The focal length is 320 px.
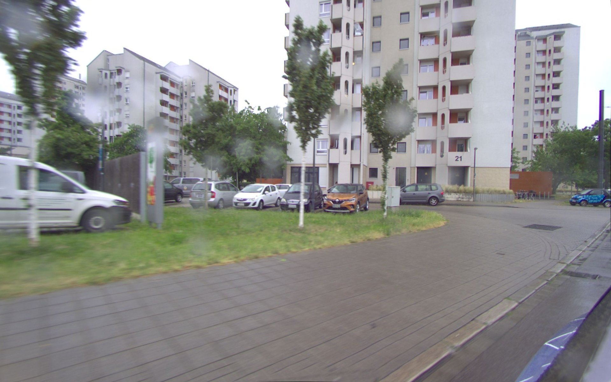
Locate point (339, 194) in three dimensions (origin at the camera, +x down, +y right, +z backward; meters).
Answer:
(0.36, 1.92, -15.93)

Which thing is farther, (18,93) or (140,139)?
(140,139)

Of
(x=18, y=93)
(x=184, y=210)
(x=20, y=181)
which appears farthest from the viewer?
(x=184, y=210)

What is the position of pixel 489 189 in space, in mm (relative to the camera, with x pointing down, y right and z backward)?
(191, 16639, -27877)

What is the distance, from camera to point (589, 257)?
705cm

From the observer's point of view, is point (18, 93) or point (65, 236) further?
point (65, 236)

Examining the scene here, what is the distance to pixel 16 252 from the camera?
5173 mm

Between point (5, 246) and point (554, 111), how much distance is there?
91.8 meters

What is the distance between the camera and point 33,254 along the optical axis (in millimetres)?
5156

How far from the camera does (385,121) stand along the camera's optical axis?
10705mm

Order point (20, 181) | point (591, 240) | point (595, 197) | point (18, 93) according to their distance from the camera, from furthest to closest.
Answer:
point (595, 197), point (591, 240), point (20, 181), point (18, 93)

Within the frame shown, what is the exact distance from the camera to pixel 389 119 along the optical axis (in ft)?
35.0

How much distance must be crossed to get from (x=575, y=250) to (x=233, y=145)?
2803cm

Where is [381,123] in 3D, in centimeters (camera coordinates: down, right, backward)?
(-208, 271, -1070)

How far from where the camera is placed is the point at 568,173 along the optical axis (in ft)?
157

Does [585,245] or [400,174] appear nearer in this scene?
[585,245]

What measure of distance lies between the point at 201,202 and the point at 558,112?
84586 mm

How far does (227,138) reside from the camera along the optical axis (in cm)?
3196

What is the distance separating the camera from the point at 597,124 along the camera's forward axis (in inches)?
1469

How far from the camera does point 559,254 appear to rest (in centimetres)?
713

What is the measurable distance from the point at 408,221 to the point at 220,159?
26708 millimetres

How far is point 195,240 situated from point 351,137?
25.1 meters

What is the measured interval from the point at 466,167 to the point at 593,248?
83.1ft
